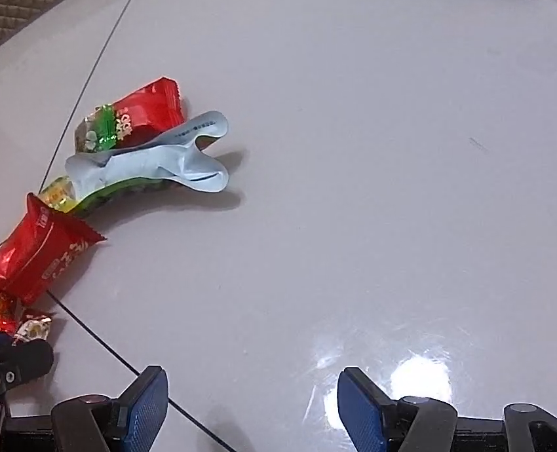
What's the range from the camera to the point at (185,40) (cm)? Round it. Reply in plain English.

The z-distance from the camera to the point at (185,40) is 35 centimetres.

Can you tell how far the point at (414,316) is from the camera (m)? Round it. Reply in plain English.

The point at (414,316) lies at roughly 0.20 metres from the camera.

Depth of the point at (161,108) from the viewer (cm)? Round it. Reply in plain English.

In camera coordinates, the point at (161,108) has a depth of 28 centimetres.

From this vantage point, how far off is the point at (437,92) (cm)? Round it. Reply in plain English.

Along the camera's viewing axis, the point at (437,92) is 25 centimetres out.

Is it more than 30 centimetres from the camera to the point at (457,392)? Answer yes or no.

No

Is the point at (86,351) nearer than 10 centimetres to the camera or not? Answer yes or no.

No

